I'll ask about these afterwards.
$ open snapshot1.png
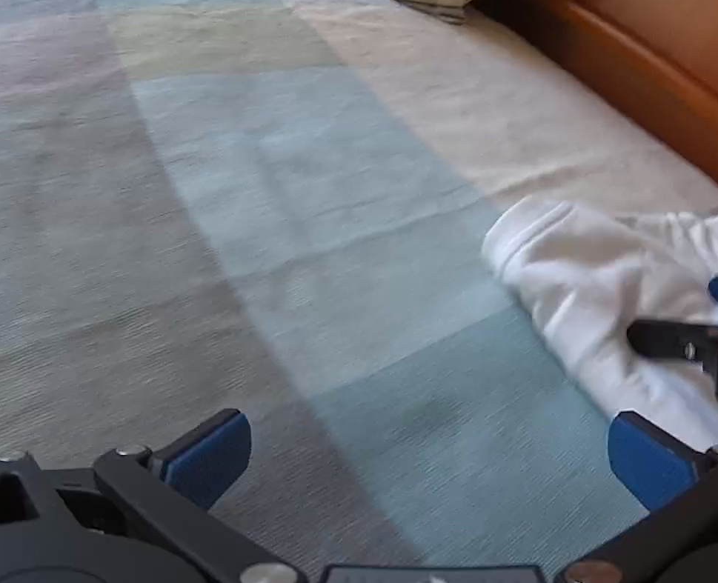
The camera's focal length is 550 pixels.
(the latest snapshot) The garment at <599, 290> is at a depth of 0.235 m.
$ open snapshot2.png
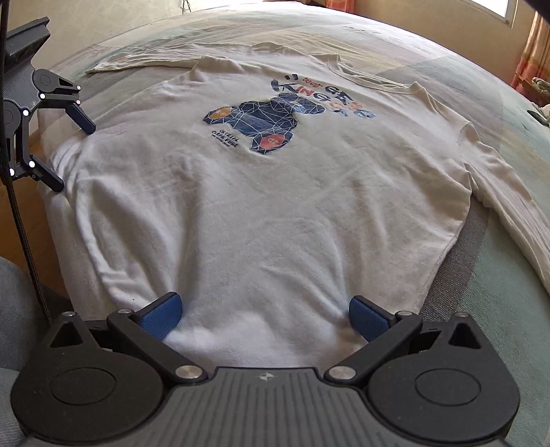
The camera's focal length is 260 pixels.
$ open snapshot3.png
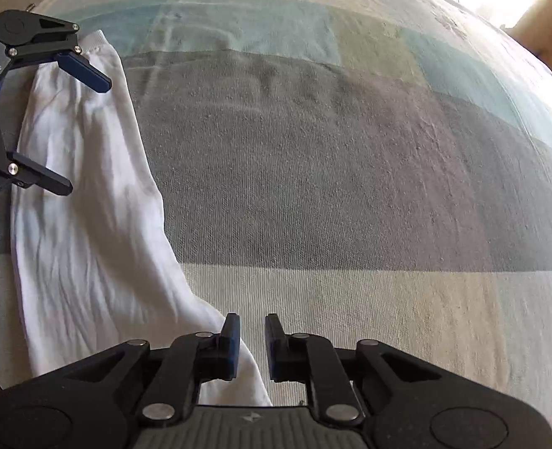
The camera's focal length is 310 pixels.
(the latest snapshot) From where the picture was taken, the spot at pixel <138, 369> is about 0.071 m away.
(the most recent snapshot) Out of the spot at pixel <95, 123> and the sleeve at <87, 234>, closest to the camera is the sleeve at <87, 234>.
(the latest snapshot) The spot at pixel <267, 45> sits 0.316 m from the camera.
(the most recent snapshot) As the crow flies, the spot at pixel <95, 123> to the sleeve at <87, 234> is 0.108 m.
